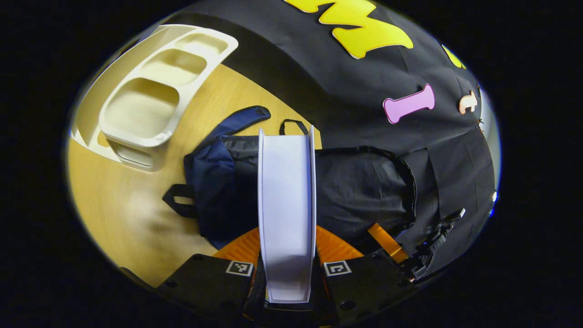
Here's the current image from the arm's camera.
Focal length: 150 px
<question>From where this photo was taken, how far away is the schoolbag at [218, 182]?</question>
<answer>about 23.1 centimeters</answer>
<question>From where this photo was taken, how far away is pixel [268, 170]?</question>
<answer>about 10.1 centimeters</answer>
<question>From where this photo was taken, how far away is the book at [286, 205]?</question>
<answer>about 9.7 centimeters</answer>
